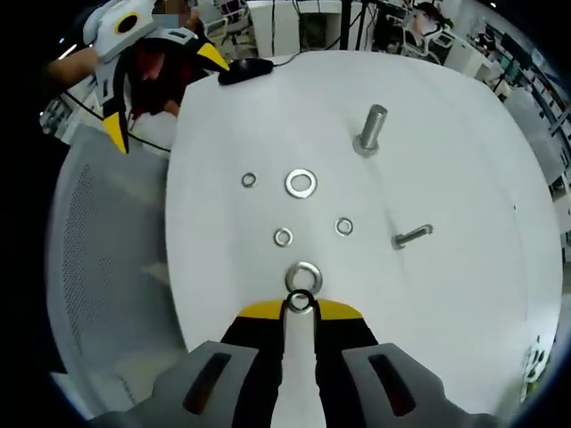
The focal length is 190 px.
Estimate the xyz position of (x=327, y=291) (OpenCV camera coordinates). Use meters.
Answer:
(0.034, 0.070, 0.168)

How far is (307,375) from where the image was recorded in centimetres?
14.2

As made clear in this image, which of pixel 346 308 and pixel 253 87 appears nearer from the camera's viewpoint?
pixel 346 308

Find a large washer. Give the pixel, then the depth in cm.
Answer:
(303,277), 17.4 cm

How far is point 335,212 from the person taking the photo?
191mm

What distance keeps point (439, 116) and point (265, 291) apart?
39.9 cm

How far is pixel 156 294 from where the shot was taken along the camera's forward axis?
0.578 ft

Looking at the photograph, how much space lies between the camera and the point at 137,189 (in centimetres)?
19.6

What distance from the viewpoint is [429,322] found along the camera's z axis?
14.5 cm

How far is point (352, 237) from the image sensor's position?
18.2cm

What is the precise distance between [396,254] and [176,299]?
0.248m

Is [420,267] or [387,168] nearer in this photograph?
[420,267]

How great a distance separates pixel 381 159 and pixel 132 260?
33.6 centimetres

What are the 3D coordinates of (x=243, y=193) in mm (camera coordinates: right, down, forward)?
(-55, -28, 206)

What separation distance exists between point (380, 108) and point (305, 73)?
21.0cm

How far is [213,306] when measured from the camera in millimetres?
171

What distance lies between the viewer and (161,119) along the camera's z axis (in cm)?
60.1

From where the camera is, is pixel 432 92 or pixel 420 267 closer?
pixel 420 267
